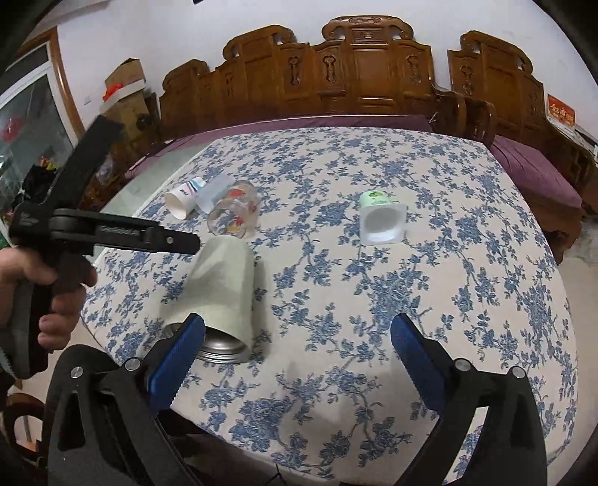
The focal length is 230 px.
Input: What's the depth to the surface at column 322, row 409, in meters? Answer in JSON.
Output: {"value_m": 0.182}
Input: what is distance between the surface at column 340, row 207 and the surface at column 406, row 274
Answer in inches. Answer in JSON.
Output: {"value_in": 6.5}
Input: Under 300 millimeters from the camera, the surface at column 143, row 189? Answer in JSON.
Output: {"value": false}
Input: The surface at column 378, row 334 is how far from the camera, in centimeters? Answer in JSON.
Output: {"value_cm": 22.4}
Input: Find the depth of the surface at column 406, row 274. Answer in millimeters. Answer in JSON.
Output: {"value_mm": 266}
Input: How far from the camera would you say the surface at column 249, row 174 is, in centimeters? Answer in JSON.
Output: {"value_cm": 52.2}
